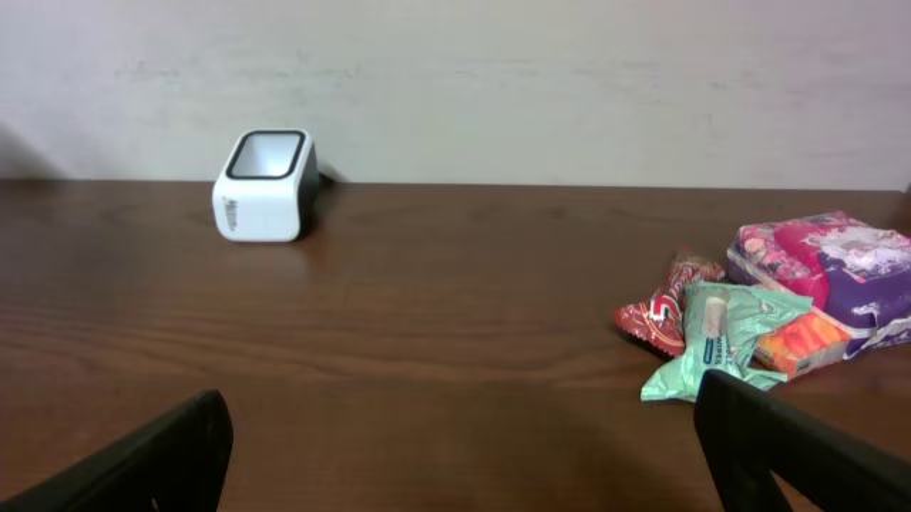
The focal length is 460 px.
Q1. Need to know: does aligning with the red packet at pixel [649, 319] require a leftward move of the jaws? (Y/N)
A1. N

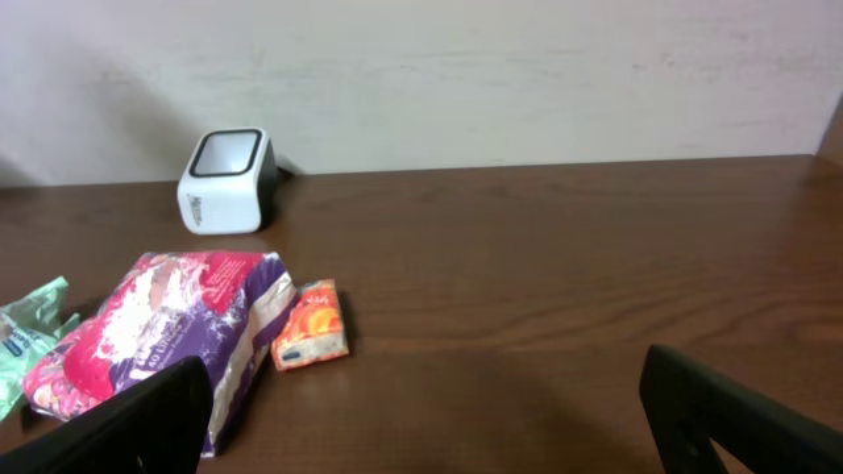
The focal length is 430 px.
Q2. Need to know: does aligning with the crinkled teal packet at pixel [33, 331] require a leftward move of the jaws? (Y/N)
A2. Y

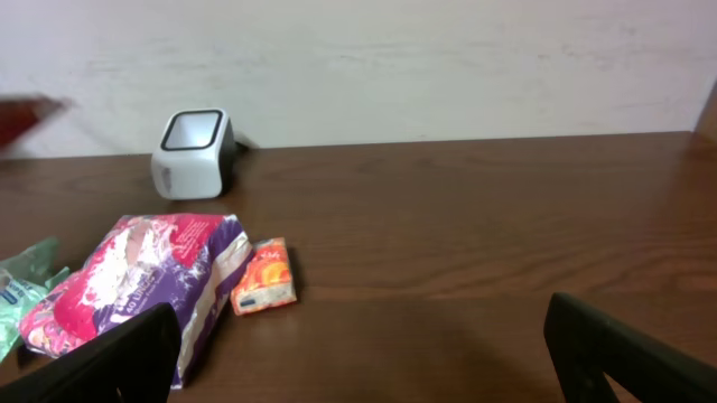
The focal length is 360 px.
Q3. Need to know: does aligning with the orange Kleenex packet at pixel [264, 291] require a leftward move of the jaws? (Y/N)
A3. Y

